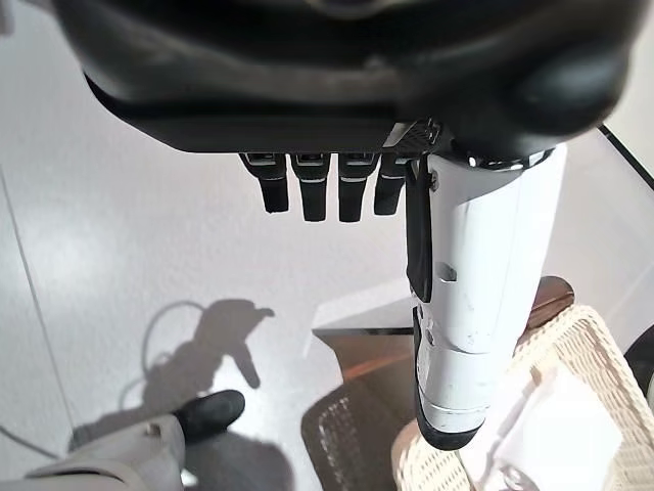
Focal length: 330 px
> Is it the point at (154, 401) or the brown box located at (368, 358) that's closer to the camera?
point at (154, 401)
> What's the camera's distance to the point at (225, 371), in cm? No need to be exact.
60
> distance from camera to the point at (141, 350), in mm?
570
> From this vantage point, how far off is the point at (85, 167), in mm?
665
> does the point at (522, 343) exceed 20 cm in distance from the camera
Yes
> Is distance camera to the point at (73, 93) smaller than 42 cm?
No
